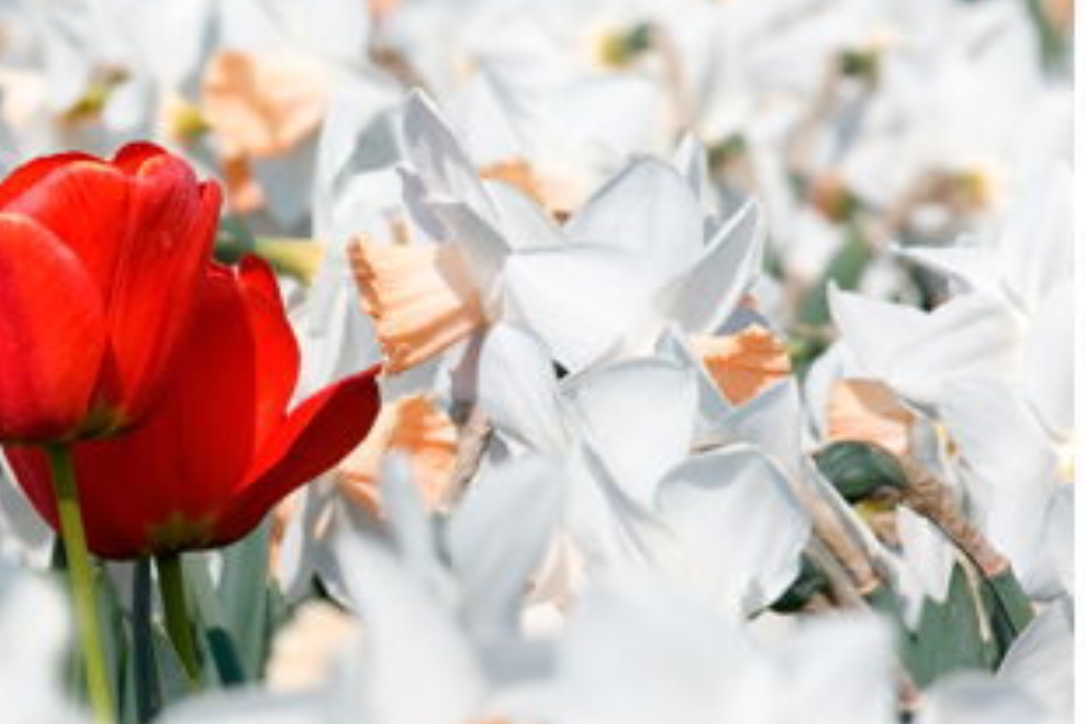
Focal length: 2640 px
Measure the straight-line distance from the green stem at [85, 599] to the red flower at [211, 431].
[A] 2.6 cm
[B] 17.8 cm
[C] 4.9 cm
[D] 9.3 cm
C
